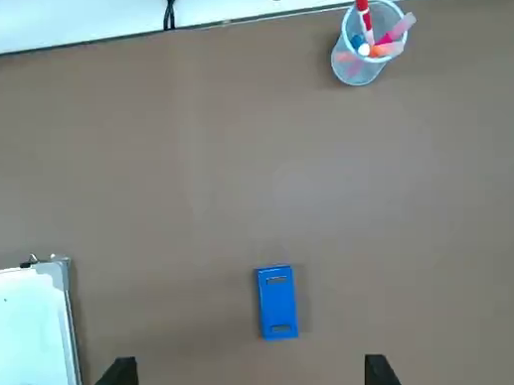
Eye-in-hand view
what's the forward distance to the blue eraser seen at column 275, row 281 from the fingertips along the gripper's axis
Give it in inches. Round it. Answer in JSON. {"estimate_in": 16}
